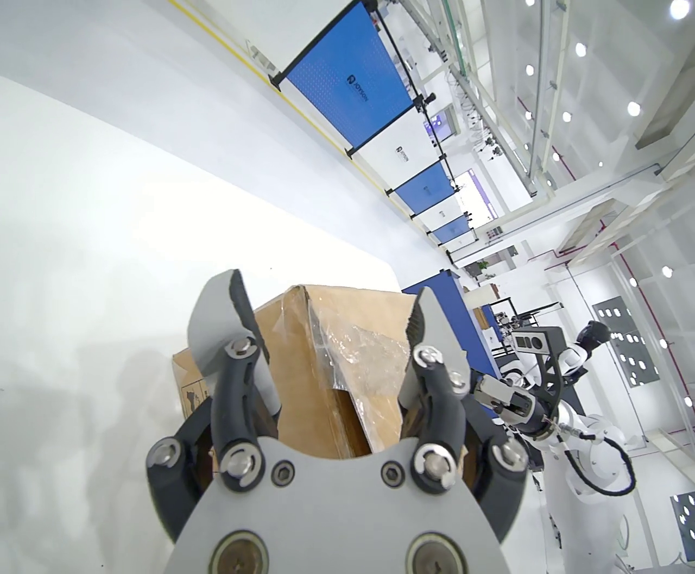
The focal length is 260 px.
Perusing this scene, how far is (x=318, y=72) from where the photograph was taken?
2.502m

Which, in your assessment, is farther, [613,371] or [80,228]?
[613,371]

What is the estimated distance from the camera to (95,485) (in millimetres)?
155

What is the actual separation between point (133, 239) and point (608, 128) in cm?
663.1

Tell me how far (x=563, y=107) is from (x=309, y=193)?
5776mm

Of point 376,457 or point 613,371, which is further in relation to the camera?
point 613,371

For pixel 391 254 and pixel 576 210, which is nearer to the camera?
pixel 391 254

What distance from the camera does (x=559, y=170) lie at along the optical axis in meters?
5.398

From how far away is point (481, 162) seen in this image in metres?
5.732

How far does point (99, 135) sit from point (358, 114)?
3546 mm

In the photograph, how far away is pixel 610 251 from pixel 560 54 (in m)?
4.178

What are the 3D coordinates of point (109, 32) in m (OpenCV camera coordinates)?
(-1.063, -1.212, 1.049)

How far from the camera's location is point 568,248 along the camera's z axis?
572.0 cm

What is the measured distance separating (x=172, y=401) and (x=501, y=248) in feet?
22.073

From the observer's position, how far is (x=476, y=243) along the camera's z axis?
6.049 m

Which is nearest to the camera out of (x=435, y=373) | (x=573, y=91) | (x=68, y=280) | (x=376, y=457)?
(x=376, y=457)

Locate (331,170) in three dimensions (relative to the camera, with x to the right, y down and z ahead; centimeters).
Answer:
(-6.4, -132.6, 280.3)

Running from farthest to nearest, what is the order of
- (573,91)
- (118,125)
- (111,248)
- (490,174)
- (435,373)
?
(490,174) → (573,91) → (118,125) → (111,248) → (435,373)

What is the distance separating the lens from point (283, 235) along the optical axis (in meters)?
0.454

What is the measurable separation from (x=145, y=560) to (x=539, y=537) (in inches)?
250.11

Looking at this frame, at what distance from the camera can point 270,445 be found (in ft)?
0.211

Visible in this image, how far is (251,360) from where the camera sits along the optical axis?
0.086 m

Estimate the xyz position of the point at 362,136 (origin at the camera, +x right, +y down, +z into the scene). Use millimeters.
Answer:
(337, -2112, 3449)
